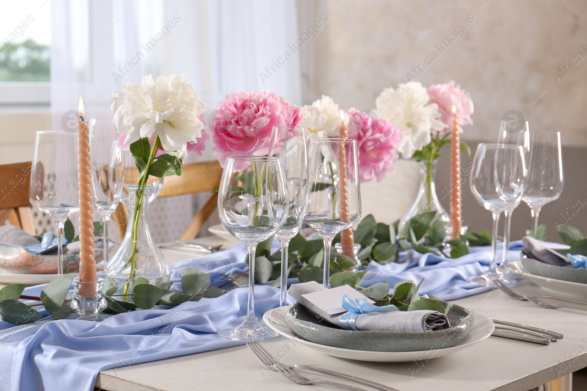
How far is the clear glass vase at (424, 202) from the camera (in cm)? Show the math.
Edge pixels: (436, 161), (414, 233)
Real size ~ 18.8 cm
Size in the image = sqrt((436 - 414)**2 + (233 - 161)**2) = 75 px
Focal length ~ 580 px
Distance from the camera = focal length * real size / size in the image = 580 * 18.8 / 75 = 145.4 cm
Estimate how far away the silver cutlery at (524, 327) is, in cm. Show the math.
Edge pixels: (493, 319), (563, 336)
Real size ~ 9.7 cm
Size in the image = sqrt((563 - 493)**2 + (336 - 319)**2) = 72 px
Distance from the camera = focal length * real size / size in the image = 580 * 9.7 / 72 = 78.1 cm
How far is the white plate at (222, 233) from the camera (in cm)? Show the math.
Edge pixels: (212, 225), (239, 241)
Real size ~ 8.2 cm
Size in the image = sqrt((239 - 212)**2 + (241 - 225)**2) = 31 px
Distance from the camera = focal length * real size / size in the image = 580 * 8.2 / 31 = 153.4 cm
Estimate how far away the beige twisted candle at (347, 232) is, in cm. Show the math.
Edge pixels: (341, 110), (347, 256)
Real size ~ 21.2 cm
Size in the image = sqrt((347 - 341)**2 + (256 - 110)**2) = 146 px
Distance from the camera = focal length * real size / size in the image = 580 * 21.2 / 146 = 84.2 cm
